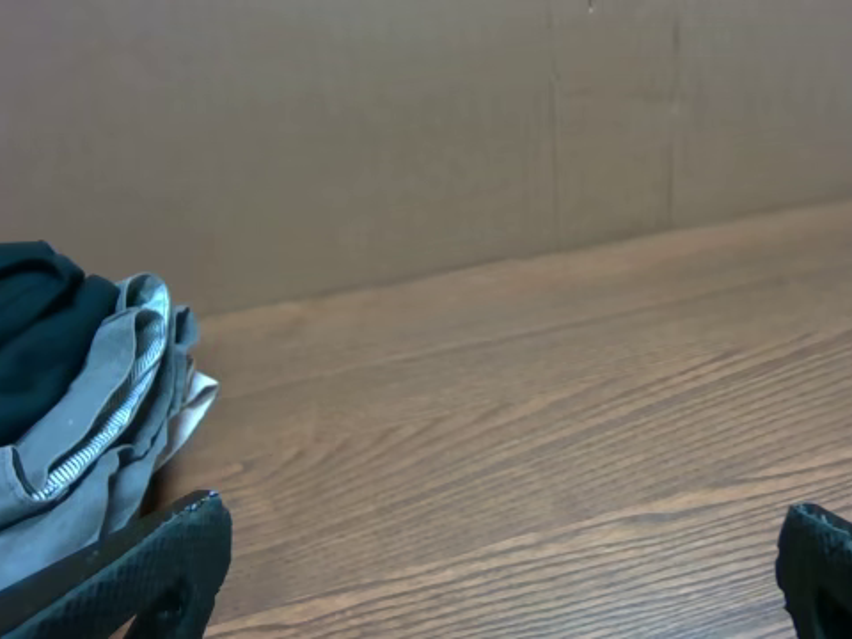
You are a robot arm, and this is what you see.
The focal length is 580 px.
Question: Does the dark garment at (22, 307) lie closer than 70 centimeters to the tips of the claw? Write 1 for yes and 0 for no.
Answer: 1

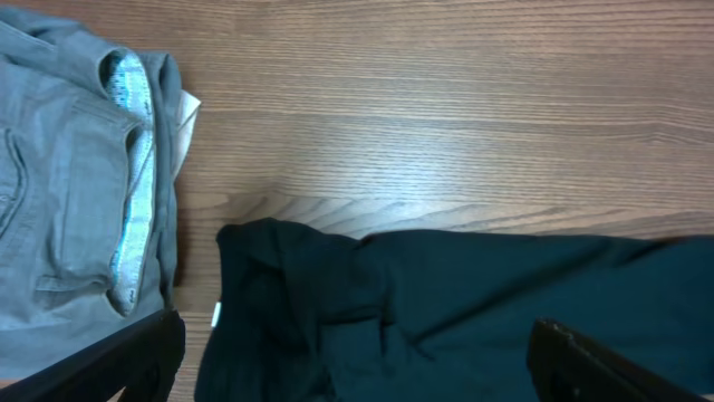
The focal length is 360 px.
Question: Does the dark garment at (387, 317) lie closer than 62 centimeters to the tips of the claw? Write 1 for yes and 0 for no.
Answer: 1

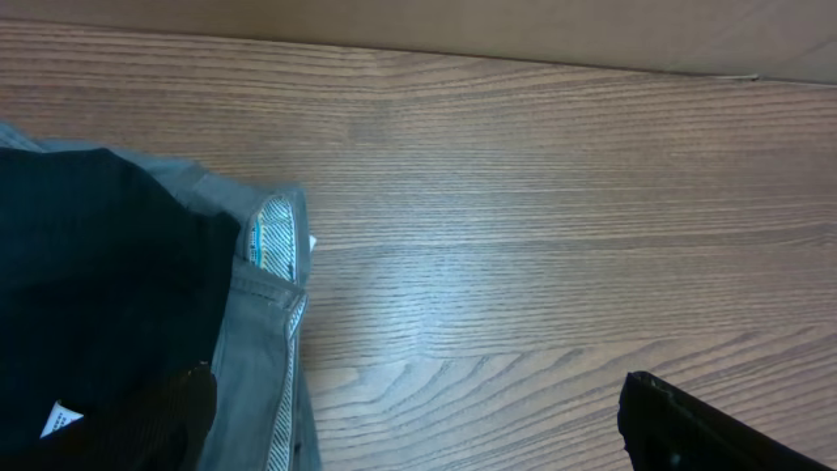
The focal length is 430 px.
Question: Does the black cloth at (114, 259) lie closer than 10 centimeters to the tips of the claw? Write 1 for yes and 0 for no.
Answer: 0

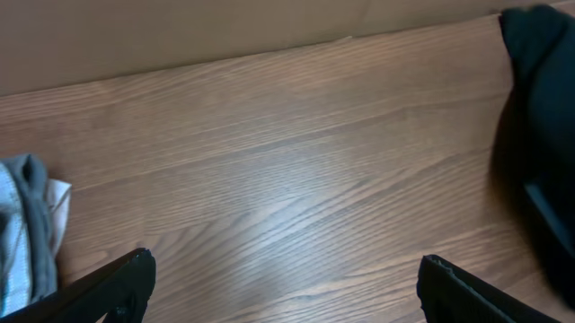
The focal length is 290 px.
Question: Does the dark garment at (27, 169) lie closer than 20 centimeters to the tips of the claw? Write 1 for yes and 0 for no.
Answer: 0

